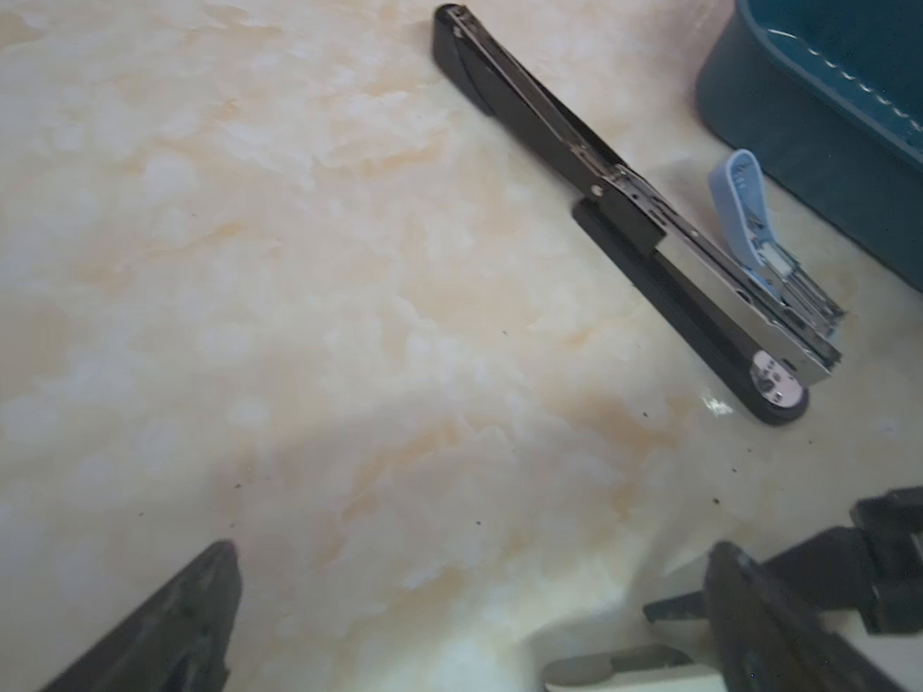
For this image, determine the depth of the small light blue stapler @ <745, 206>.
A: 38 cm
B: 19 cm
C: 55 cm
D: 27 cm
=> D: 27 cm
closer to the fingers: the long black stapler @ <622, 198> or the deep teal tub @ <836, 184>
A: the deep teal tub
B: the long black stapler
=> B: the long black stapler
In the photo, does the small light blue stapler @ <745, 206> appear to the left of the hand?
A: Yes
B: No
=> B: No
To point my fingers straight at the small light blue stapler @ <745, 206>, up or down in my image?
A: up
B: down
=> A: up
